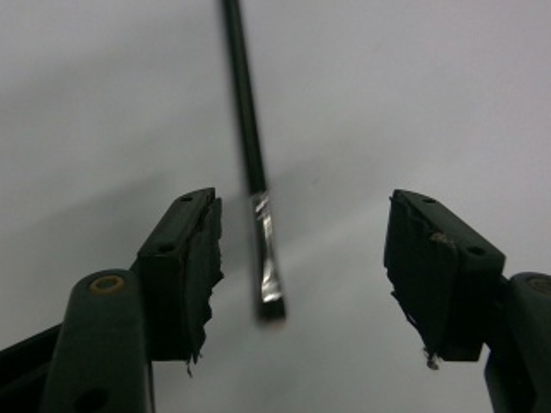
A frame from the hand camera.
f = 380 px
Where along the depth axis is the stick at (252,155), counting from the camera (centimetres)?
14.6 cm
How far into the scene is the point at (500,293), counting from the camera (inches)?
2.8 in
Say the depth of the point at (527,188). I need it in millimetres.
164 mm
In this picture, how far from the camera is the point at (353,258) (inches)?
6.0 in
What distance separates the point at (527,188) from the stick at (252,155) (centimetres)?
12.1 cm
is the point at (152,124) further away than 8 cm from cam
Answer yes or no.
yes
